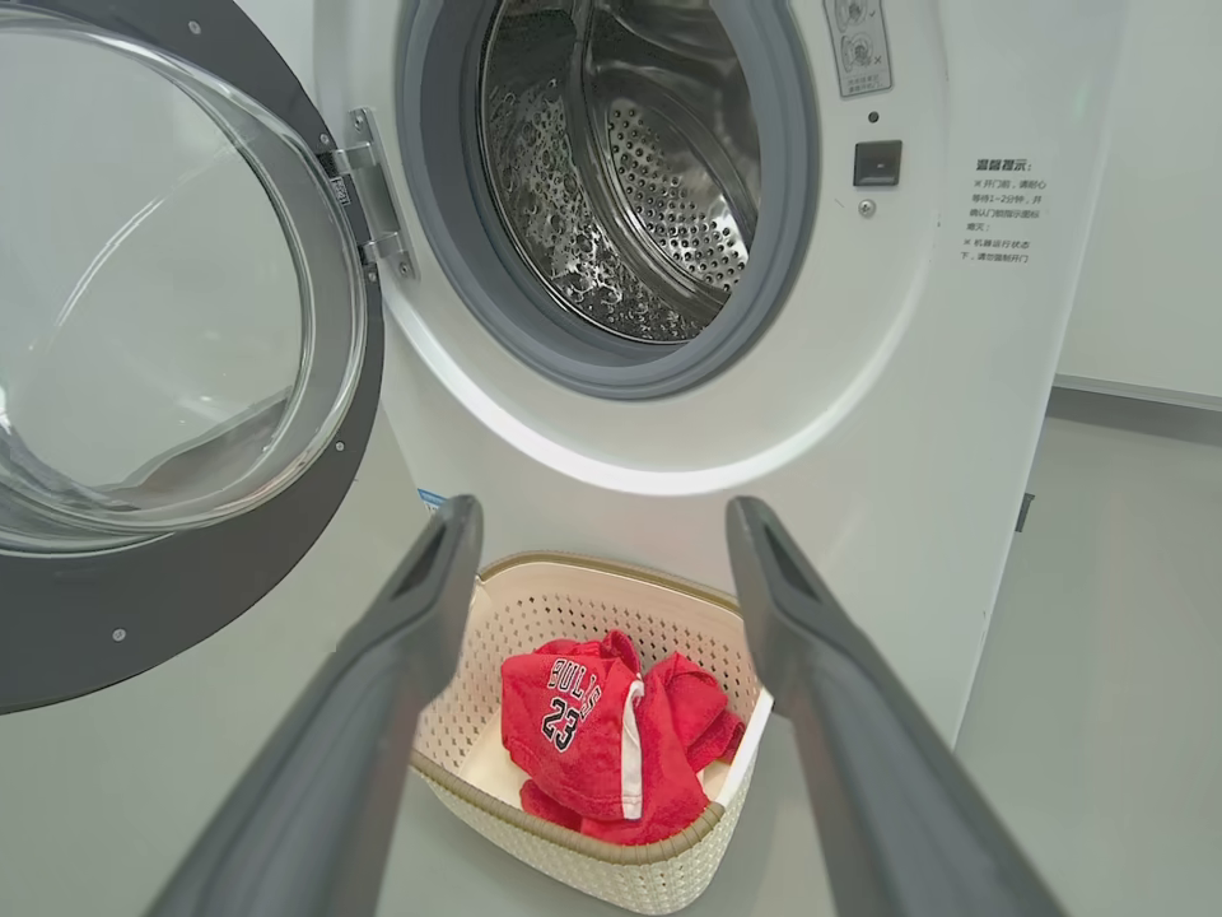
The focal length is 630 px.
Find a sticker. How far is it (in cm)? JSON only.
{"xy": [1007, 208], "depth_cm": 25.3}
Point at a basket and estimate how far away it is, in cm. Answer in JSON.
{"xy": [549, 596], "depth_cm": 57.9}
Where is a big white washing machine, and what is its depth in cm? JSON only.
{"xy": [674, 231], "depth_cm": 72.1}
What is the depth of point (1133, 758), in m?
0.448
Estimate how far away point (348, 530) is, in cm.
89.2
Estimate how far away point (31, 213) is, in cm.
28.0
